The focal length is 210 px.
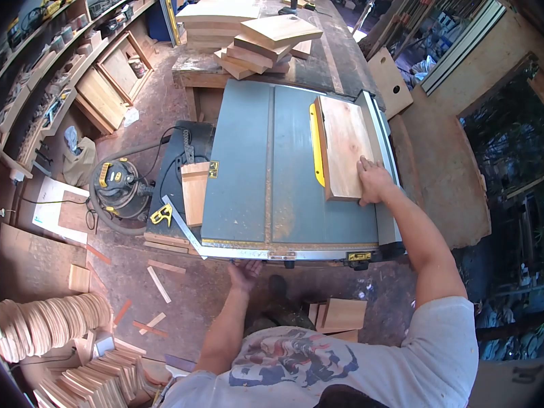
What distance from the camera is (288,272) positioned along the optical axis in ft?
4.31

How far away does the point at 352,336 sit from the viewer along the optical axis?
1006mm

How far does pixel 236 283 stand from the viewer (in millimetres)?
558

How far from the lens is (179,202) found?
796 mm

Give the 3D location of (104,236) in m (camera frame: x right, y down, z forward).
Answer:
(-1.167, 0.232, 1.099)

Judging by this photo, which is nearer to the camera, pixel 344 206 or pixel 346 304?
pixel 344 206

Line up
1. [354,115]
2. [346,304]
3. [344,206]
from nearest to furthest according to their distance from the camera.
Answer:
[344,206], [354,115], [346,304]

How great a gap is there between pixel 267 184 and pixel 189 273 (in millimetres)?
976

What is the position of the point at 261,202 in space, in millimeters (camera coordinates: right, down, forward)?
(-28, -5, 542)

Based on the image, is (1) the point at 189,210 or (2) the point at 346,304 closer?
(1) the point at 189,210

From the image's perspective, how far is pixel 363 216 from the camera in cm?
58.0

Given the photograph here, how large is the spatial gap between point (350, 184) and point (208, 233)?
1.323 feet

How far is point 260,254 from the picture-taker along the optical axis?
0.51 meters

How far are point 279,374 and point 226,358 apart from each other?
237 mm

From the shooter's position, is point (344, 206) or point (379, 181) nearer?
point (379, 181)

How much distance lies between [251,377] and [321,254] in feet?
1.26

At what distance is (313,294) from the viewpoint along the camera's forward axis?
128.4 centimetres

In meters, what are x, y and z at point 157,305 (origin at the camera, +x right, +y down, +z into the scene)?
(-0.745, 0.658, 1.098)

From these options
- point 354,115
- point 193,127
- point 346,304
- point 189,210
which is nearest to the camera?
point 354,115

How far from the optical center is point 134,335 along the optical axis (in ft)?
3.28

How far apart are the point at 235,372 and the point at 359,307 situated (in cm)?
103.8

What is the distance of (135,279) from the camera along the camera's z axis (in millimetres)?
1105

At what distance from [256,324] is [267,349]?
28.0 centimetres
